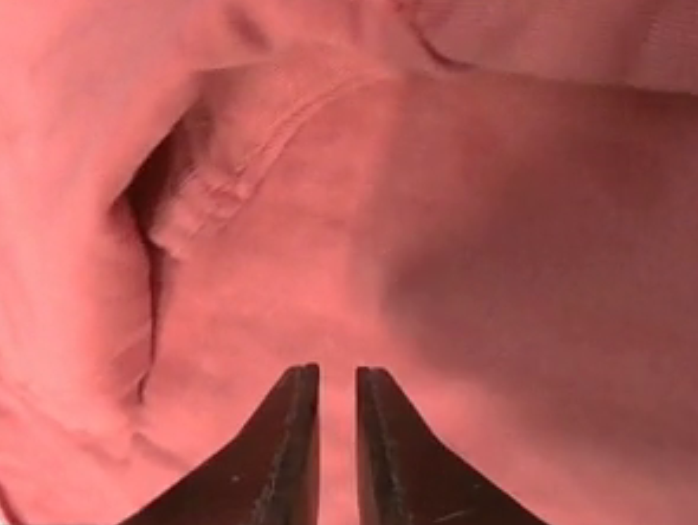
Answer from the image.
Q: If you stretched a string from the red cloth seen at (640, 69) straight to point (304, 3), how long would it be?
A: 5.0 centimetres
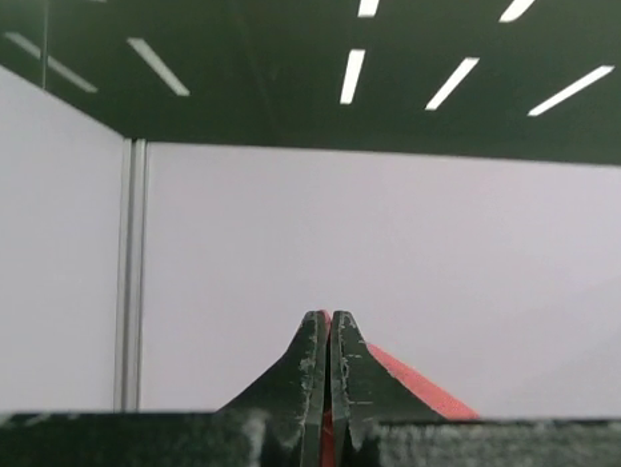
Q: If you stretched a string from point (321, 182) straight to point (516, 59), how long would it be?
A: 54.1 centimetres
